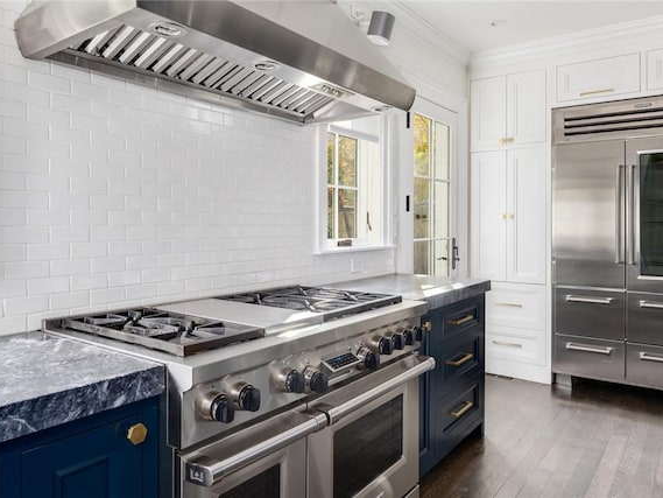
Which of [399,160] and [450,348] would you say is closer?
[450,348]

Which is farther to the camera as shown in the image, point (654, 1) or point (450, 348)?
point (654, 1)

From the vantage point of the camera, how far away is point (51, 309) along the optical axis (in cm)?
174

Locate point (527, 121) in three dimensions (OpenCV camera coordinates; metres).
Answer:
(1.58, -1.03, 4.33)

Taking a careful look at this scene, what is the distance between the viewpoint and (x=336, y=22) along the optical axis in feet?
6.71

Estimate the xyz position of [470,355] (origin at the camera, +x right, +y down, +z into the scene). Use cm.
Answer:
(77, 59, 297)

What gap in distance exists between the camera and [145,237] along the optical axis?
203 centimetres

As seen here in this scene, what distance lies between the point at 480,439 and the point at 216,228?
200cm

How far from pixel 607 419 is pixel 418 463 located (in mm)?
1745

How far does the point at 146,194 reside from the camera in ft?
6.65

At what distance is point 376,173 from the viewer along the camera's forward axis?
3.51 meters

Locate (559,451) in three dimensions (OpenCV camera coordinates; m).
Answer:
(1.26, 1.12, 2.97)

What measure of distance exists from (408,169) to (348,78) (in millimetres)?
1851

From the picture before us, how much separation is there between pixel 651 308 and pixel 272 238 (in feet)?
9.39

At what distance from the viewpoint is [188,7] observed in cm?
135

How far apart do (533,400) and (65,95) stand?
139 inches

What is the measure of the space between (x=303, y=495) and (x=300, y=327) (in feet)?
1.69

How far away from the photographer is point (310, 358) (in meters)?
1.71

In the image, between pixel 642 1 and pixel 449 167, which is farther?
pixel 449 167

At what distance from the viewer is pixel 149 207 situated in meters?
2.04

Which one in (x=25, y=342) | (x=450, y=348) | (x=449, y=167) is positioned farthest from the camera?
(x=449, y=167)

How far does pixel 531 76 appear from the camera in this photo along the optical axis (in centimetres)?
431

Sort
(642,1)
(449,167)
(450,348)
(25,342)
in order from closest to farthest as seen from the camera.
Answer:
1. (25,342)
2. (450,348)
3. (642,1)
4. (449,167)
